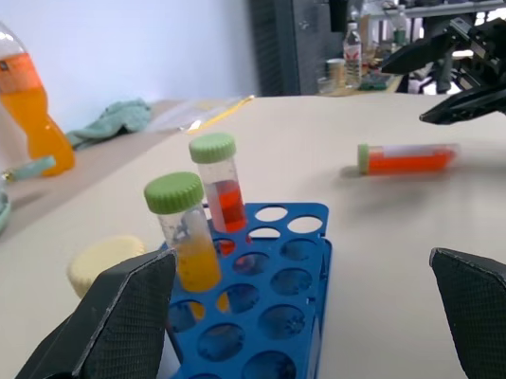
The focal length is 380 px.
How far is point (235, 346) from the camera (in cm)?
20.8
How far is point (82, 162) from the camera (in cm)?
63.2
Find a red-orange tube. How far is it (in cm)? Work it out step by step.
Location: (408, 157)
Edges: (358, 160), (453, 160)
Span in pixels = 453 − 358 = 95 px
Physical span ≈ 10.7 cm
Distance from the camera = focal length × physical span ÷ span in pixels = 380 × 10.7 ÷ 95 = 42.8 cm
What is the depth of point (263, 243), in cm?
28.5
